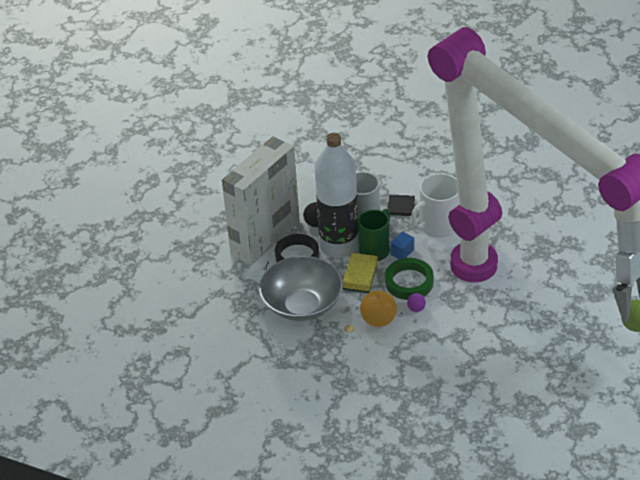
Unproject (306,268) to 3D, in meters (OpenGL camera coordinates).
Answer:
(-0.029, -0.062, -3.426)

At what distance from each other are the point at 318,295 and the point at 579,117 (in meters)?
0.843

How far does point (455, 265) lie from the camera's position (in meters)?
3.410

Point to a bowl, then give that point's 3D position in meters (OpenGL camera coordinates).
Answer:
(301,287), at (-0.040, -0.103, -3.422)

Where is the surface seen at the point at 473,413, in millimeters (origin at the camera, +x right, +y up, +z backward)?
(306, -346, -3158)

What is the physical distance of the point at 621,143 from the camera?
12.198 feet

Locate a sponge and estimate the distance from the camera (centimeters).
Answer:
[360, 273], 341.4 centimeters

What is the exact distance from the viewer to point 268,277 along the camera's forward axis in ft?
11.142

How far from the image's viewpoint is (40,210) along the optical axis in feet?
11.954

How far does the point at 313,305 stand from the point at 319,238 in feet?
0.594

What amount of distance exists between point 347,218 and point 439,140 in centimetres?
44.9

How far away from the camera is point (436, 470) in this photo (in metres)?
3.061

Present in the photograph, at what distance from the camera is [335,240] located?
11.332 feet

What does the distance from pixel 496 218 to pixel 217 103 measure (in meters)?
0.887

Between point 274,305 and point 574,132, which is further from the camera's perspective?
point 274,305

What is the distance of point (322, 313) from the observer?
3.313 metres

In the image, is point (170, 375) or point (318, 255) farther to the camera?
point (318, 255)

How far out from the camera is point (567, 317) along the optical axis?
333.1cm

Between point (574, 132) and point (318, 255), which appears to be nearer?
point (574, 132)
